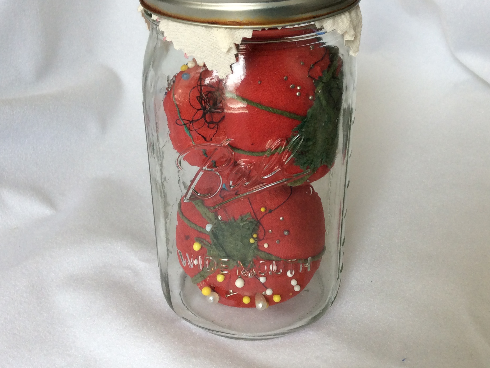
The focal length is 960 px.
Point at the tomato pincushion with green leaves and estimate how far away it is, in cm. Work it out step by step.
Pixel: (262, 107)
Edges: (166, 113), (341, 103)
Size in the image = √((341 − 166)² + (113 − 103)²) = 175 px
Actual size ≈ 7.7 cm
Depth = focal length × actual size / size in the image = 960 × 7.7 / 175 = 42.2 cm
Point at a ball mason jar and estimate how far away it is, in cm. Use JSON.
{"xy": [250, 126], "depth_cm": 42.1}
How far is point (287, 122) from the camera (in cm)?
42.1
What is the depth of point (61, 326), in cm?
47.6
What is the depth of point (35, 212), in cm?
56.4
